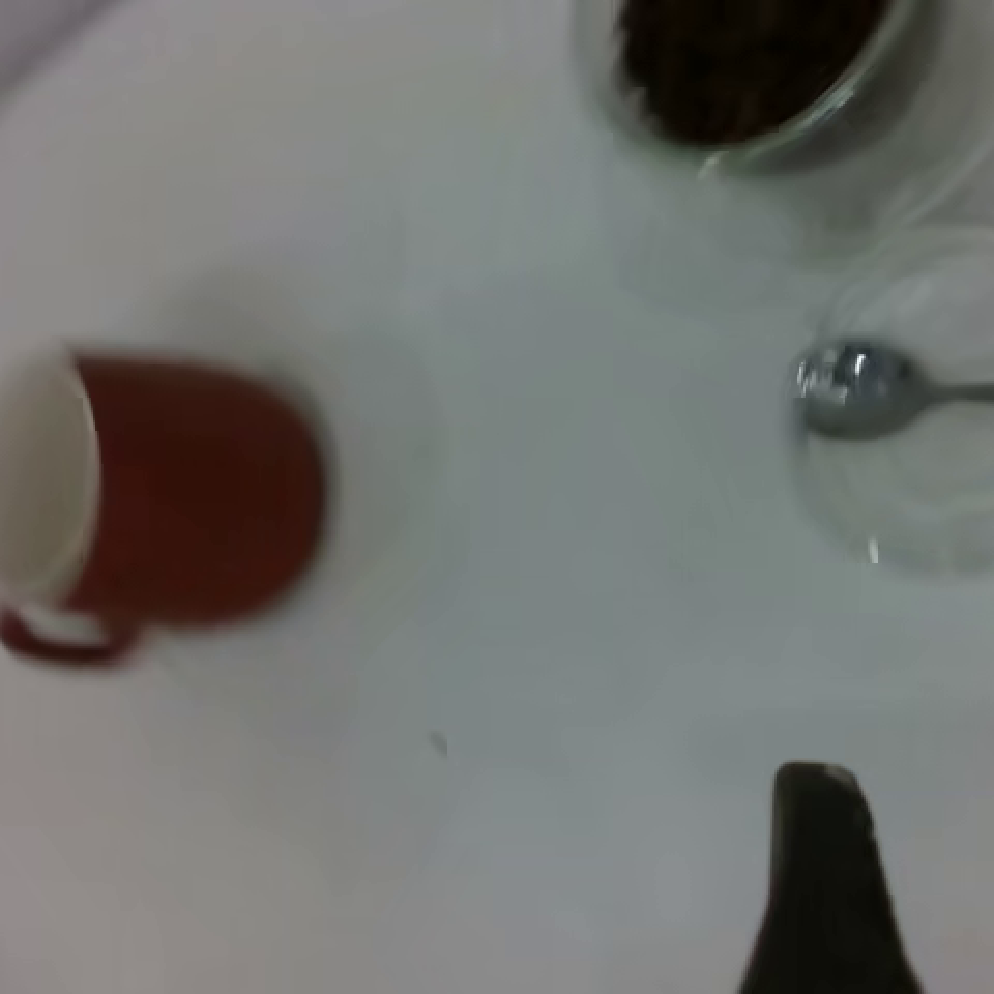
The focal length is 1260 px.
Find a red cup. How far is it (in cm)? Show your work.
Pixel: (150, 491)
Edge pixels: (149, 361), (149, 624)
Size in pixels = 624 − 361 = 263 px
Real size ≈ 8.5 cm
Distance from the camera = focal length × real size / size in pixels = 1260 × 8.5 / 263 = 40.7 cm
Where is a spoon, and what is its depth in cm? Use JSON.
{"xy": [858, 392], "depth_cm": 33.1}
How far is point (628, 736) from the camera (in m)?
0.363
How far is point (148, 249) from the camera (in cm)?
52.4
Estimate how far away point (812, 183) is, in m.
0.345
